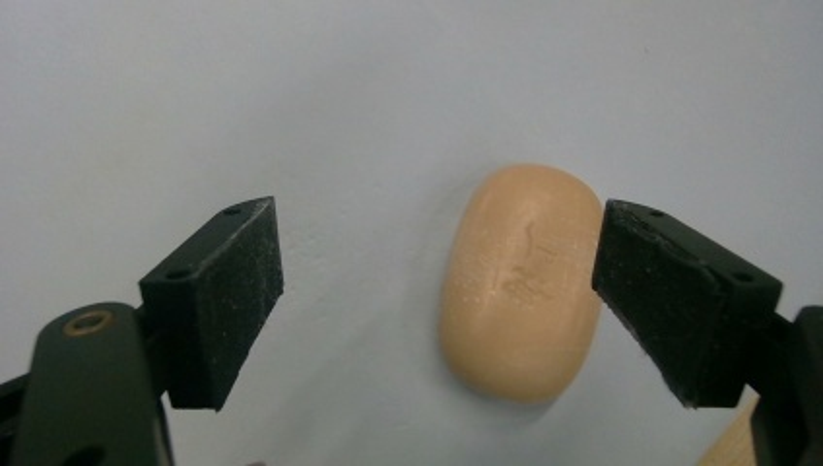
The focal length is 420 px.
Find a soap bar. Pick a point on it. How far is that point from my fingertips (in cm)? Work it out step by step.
Where the fingertips would meet: at (430, 214), depth ≈ 10.8 cm
Soap bar: at (523, 282), depth ≈ 15.2 cm
Forward = object depth - fingertip depth = 15.2 - 10.8 = 4.4 cm
Right of the fingertips ≈ 3.5 cm
Down from the fingertips ≈ 2.2 cm
Straight-line distance = sqrt(forward^2 + right^2 + down^2) = sqrt(4.4^2 + 3.5^2 + 2.2^2) = 6.0 cm
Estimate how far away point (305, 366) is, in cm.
16.9
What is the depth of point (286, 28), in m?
0.22
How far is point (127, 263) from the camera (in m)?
0.18
